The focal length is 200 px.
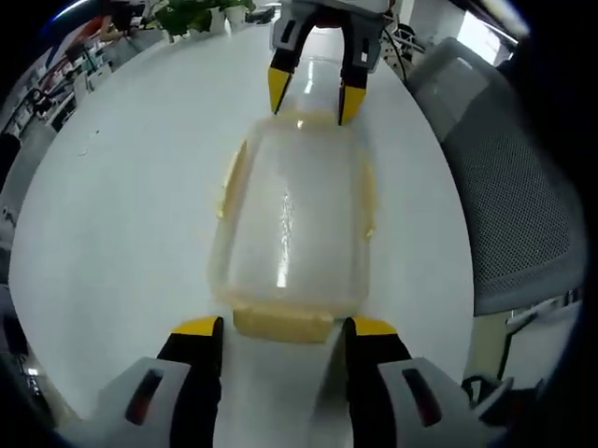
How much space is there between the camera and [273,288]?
128 millimetres

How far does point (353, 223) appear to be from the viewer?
0.15 metres

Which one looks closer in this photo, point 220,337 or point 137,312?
point 220,337

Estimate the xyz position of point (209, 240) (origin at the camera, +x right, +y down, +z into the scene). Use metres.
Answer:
(-0.063, 0.011, 0.140)

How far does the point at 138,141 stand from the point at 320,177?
243 millimetres

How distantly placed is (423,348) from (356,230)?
115 mm

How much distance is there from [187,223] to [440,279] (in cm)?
21.6

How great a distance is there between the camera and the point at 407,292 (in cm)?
12.7

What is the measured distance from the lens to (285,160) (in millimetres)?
169

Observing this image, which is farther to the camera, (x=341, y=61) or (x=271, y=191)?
(x=341, y=61)

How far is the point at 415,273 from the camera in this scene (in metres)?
0.13

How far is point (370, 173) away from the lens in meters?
0.17

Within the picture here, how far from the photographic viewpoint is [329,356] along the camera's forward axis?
0.11 metres

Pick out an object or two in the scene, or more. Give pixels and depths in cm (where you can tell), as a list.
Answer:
- yellow latch (280,322): 10.6 cm
- clear plastic container (294,224)
- white table (121,205)

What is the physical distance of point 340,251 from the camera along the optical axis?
13.9 cm

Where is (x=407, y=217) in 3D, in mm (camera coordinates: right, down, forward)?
(98, -8, 151)

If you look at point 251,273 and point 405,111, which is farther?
point 405,111

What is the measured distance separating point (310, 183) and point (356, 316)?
0.11 metres
